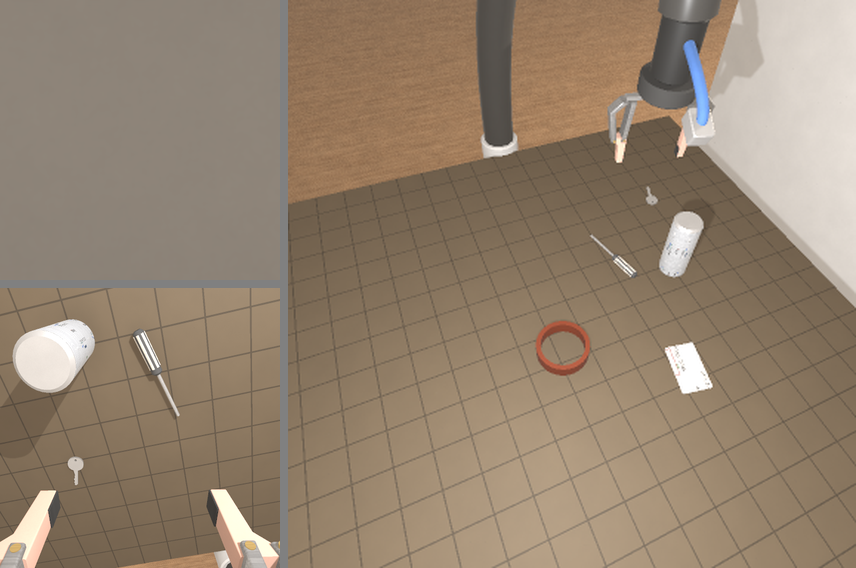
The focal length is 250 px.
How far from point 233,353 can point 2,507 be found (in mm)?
466

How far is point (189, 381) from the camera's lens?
36.1 cm

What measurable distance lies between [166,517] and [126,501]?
0.286 ft

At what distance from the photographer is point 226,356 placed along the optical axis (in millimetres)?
346

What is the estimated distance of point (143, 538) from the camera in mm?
505

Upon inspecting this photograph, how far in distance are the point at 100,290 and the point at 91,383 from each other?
0.388 ft

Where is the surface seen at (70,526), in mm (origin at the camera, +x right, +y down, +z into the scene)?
(-134, 189, 484)

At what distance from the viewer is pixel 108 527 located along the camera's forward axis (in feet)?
1.60

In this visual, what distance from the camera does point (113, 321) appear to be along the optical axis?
322 millimetres

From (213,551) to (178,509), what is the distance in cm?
14.6

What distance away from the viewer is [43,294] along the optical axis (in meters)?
0.30

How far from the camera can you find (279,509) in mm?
480

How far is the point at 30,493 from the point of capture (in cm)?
44.4

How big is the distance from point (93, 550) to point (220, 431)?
1.162ft

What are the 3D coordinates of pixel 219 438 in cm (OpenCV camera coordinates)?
(12.7, 1.6, 40.5)

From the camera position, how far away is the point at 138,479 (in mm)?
438

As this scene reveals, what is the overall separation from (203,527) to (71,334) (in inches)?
16.86

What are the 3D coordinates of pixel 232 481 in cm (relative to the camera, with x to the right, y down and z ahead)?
(16.2, 9.3, 44.5)
